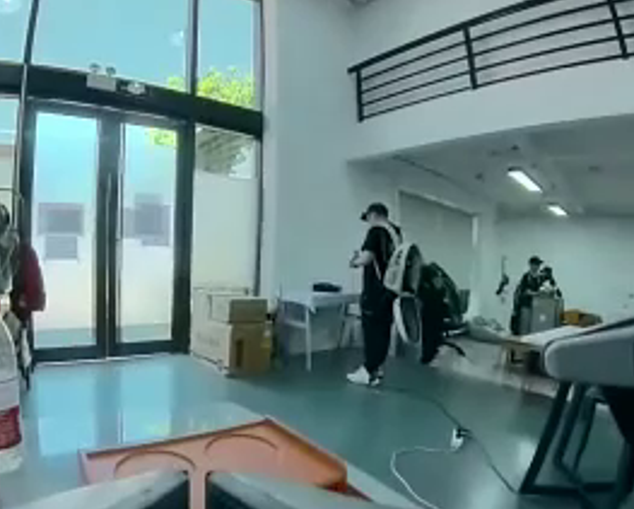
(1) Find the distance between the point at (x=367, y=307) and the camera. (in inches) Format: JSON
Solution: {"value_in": 126.9}
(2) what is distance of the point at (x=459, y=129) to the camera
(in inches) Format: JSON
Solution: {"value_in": 150.0}
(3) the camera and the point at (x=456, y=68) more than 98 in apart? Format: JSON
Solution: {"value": true}
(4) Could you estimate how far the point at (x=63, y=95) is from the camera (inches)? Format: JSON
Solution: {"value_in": 101.5}
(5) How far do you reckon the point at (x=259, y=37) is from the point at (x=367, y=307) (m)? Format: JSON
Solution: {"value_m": 3.449}
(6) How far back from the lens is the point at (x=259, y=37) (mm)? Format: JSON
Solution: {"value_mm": 4224}
